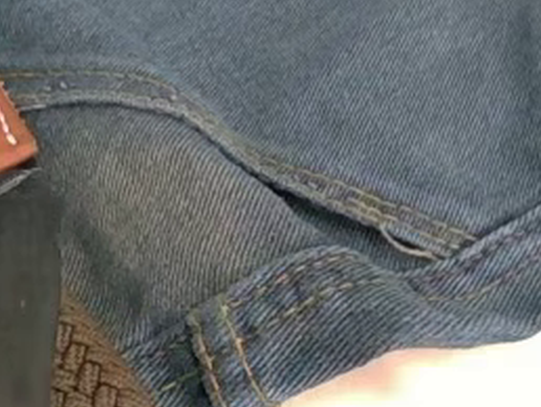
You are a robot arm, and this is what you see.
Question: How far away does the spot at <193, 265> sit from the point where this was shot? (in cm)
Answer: 16.6

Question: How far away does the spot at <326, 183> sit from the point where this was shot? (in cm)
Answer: 18.6

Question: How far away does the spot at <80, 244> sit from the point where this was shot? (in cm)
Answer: 16.5

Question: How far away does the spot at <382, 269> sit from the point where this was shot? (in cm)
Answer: 17.0

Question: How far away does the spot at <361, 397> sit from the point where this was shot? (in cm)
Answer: 16.4

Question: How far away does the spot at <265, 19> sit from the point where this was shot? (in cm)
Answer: 21.5

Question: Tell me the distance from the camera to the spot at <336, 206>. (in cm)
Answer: 18.2

